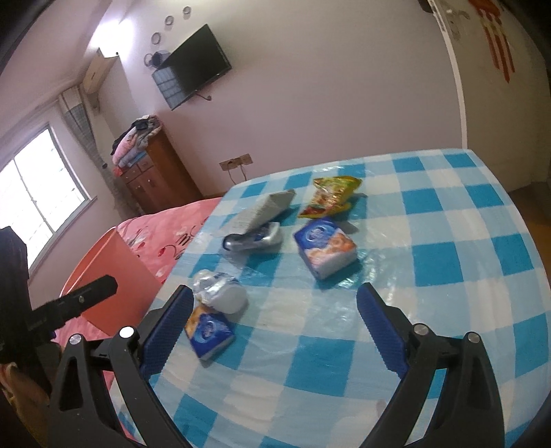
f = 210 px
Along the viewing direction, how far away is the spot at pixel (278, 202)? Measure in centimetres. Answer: About 35.0 cm.
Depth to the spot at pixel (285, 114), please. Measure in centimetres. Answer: About 131.1 cm.
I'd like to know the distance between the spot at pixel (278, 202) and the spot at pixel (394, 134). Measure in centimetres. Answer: About 120.2 cm.
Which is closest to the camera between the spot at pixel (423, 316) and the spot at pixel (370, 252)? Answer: The spot at pixel (423, 316).
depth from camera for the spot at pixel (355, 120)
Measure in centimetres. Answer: About 116.0 cm.
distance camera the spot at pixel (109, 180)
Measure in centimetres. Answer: About 207.7 cm.
